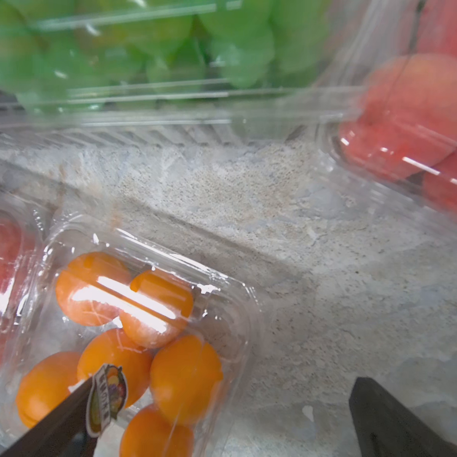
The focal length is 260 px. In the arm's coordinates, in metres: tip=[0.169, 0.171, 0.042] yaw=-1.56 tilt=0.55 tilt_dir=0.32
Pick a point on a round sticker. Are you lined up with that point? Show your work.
Round sticker: pixel (106, 396)
Going straight down, the gripper lands at: (240, 357)
Offset right in the image ≈ -0.039 m
Offset up in the image ≈ 0.001 m
Image right, in the arm's axes = (cos(yaw), sin(yaw)) = (cos(-1.56), sin(-1.56)) = (0.011, -1.000)
Image up, in the arm's axes = (-sin(yaw), cos(yaw)) = (1.000, 0.011)
Move = offset right × image right + offset up × image up = -0.039 × (0.011, -1.000) + 0.001 × (1.000, 0.011) = (0.001, 0.039) m
Target = tip + move = (0.169, 0.171) + (0.001, 0.039) = (0.170, 0.210) m
Length of the move = √(0.001² + 0.039²) = 0.039 m
Lined up (within 0.02 m)? 0.039 ≥ 0.02, so no
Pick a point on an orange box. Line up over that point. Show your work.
Orange box: pixel (127, 315)
Going straight down, the gripper lands at: (240, 357)
Offset right in the image ≈ -0.050 m
Offset up in the image ≈ 0.021 m
Image right, in the arm's axes = (cos(yaw), sin(yaw)) = (cos(-1.56), sin(-1.56)) = (0.011, -1.000)
Image up, in the arm's axes = (-sin(yaw), cos(yaw)) = (1.000, 0.011)
Move = offset right × image right + offset up × image up = -0.050 × (0.011, -1.000) + 0.021 × (1.000, 0.011) = (0.020, 0.050) m
Target = tip + move = (0.169, 0.171) + (0.020, 0.050) = (0.189, 0.221) m
Length of the move = √(0.020² + 0.050²) = 0.054 m
Already lined up (within 0.02 m)? 0.054 ≥ 0.02, so no
